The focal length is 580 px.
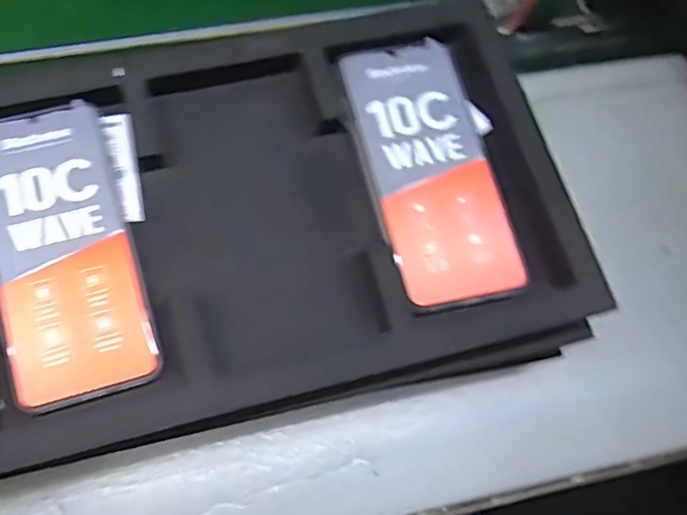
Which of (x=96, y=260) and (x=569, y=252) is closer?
(x=96, y=260)

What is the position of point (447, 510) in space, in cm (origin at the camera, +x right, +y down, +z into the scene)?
(6.5, 16.7, 41.8)

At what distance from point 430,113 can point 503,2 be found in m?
0.220

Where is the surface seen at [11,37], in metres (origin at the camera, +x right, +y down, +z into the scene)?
(-0.426, -0.285, 0.673)

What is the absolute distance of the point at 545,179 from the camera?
1.290 ft

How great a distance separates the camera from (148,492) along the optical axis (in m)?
0.363

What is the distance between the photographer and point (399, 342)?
0.343 metres

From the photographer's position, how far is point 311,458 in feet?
1.299

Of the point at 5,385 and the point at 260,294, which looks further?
the point at 260,294

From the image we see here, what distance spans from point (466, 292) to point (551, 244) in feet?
0.205

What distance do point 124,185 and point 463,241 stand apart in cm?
20.9

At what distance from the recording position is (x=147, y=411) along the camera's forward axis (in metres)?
0.321

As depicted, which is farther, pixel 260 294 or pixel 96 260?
pixel 260 294

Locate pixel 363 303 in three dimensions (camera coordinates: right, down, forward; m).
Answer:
(0.009, 0.026, 0.345)

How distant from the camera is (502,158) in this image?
15.86 inches

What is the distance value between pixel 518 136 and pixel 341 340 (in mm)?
175

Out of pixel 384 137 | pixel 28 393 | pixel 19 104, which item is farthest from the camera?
pixel 384 137

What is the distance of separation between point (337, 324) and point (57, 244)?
168 millimetres

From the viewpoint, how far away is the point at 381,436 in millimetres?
416

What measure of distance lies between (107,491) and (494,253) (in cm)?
28.4

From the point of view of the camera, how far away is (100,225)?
0.316 meters

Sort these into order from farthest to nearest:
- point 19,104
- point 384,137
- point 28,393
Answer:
point 384,137 → point 19,104 → point 28,393

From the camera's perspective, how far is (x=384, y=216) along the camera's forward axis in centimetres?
36.8
